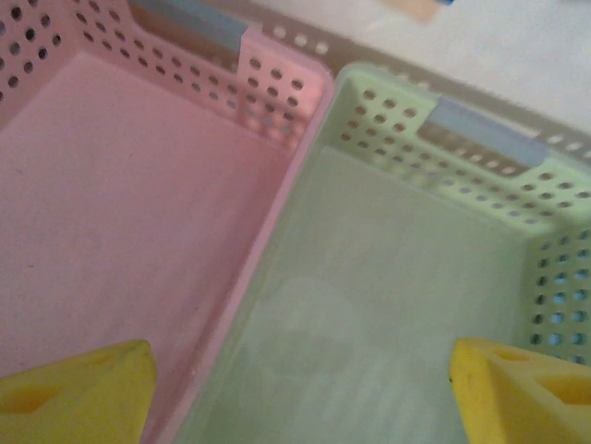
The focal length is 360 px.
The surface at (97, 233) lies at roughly 24.0 cm from the camera.
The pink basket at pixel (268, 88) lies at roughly 23.9 cm from the camera.
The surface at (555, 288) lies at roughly 25.9 cm from the camera.
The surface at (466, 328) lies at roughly 26.5 cm from the camera.
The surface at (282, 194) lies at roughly 18.4 cm from the camera.
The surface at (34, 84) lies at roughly 26.0 cm from the camera.
